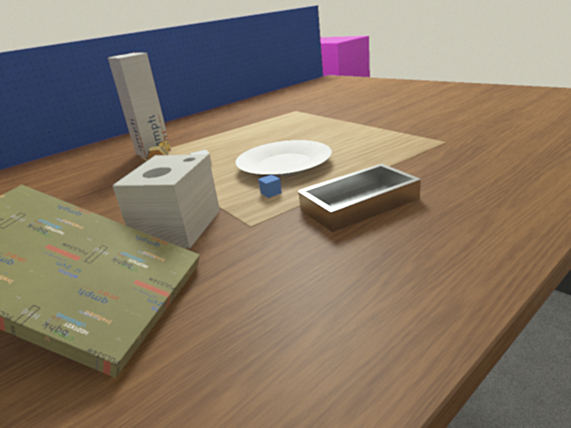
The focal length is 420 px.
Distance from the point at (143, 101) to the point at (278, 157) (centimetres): 26 cm
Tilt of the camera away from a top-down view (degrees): 63°
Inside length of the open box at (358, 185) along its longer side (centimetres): 11 cm
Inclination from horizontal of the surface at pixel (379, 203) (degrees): 90°
